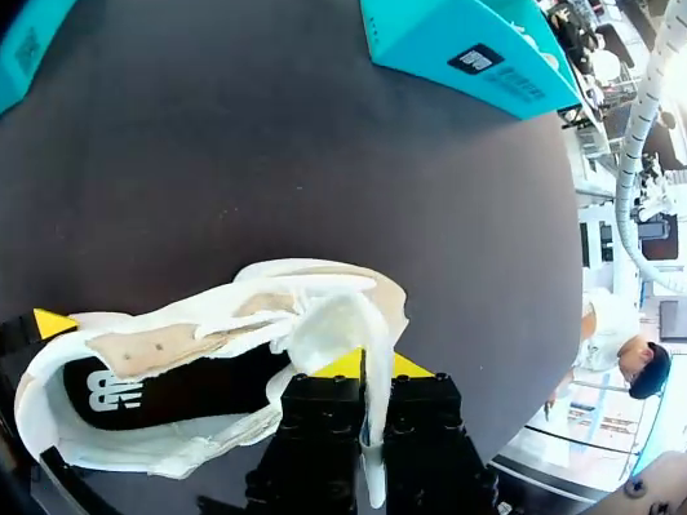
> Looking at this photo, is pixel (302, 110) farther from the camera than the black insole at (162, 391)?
yes
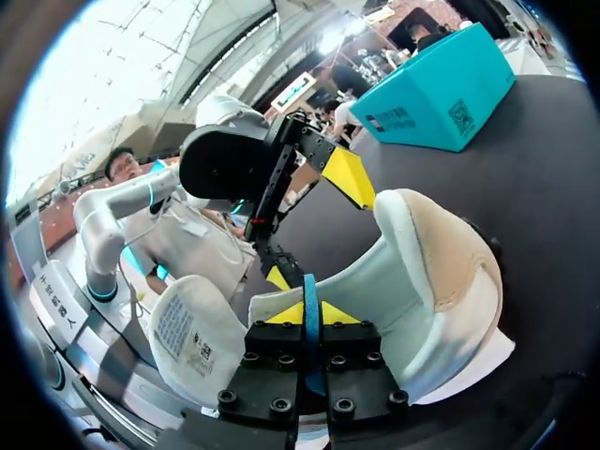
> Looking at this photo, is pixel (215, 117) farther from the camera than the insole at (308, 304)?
yes
